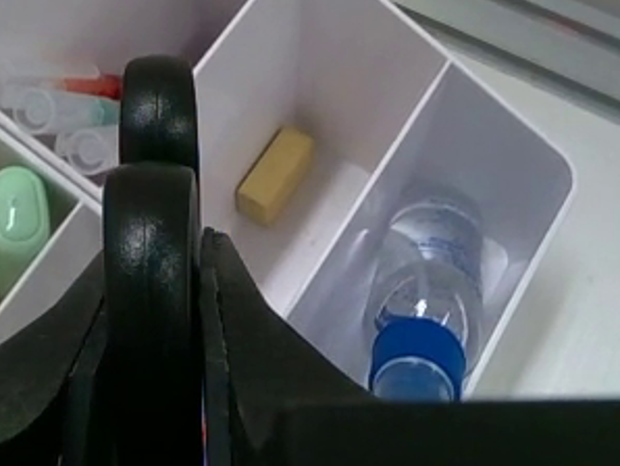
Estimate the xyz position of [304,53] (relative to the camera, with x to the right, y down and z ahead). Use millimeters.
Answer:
(-2, -60, 270)

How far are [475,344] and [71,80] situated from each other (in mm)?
129

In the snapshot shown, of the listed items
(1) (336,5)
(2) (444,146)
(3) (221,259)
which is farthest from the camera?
(2) (444,146)

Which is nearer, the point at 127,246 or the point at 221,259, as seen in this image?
the point at 127,246

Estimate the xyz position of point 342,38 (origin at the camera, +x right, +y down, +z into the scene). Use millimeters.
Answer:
(10, -60, 253)

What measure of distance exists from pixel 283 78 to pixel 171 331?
0.189m

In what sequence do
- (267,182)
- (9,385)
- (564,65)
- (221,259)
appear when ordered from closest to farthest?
1. (9,385)
2. (221,259)
3. (267,182)
4. (564,65)

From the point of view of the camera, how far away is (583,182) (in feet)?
1.068

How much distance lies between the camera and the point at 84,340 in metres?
0.094

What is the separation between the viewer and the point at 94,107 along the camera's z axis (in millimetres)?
204

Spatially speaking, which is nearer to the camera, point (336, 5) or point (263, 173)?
point (336, 5)

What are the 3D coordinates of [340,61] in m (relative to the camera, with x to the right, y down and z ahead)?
(0.009, -0.055, 0.263)

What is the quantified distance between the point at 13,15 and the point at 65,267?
0.215 feet

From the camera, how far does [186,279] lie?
0.094 meters

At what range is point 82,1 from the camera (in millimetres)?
219

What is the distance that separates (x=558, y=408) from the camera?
0.036 m

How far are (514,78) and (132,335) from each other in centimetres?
27.8

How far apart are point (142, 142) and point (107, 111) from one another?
11.0 centimetres

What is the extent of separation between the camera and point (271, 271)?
0.301m

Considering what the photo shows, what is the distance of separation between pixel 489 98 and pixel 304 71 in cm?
6.7

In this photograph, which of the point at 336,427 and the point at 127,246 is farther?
the point at 127,246

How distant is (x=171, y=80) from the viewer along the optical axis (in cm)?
10.9

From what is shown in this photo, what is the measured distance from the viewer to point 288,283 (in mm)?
300
